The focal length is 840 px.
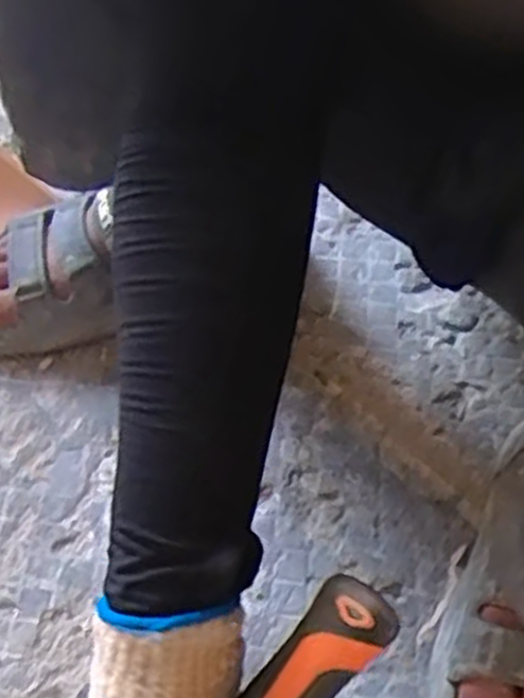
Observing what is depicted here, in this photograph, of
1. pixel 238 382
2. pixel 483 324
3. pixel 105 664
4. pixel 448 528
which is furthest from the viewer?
pixel 483 324

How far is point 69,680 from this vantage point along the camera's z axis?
1.557 feet

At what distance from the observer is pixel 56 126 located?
0.485 metres

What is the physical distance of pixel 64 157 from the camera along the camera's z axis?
1.622 ft

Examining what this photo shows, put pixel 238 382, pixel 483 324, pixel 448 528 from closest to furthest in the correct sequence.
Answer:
pixel 238 382
pixel 448 528
pixel 483 324

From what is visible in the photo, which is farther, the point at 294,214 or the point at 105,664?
the point at 294,214

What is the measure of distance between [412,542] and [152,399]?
25.0cm

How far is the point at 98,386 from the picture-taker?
0.617m

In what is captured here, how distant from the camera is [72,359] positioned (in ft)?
2.057

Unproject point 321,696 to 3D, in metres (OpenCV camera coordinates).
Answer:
(0.027, 0.156, 0.368)

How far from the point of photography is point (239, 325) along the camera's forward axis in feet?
1.304

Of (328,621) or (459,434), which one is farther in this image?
(459,434)

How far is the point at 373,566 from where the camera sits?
0.541 meters

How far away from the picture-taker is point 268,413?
1.306ft

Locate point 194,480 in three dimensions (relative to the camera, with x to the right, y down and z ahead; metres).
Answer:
(-0.030, 0.059, 0.374)

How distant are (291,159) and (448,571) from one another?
28.3 cm

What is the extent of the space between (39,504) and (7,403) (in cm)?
9.3

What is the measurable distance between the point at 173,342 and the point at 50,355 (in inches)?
10.57

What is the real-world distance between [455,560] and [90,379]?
28.6 cm

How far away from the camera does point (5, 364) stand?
0.623 m

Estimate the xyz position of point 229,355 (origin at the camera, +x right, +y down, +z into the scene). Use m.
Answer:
(-0.015, 0.004, 0.394)

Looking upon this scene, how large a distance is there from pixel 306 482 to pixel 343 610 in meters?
0.212

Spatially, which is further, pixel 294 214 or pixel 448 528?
pixel 448 528
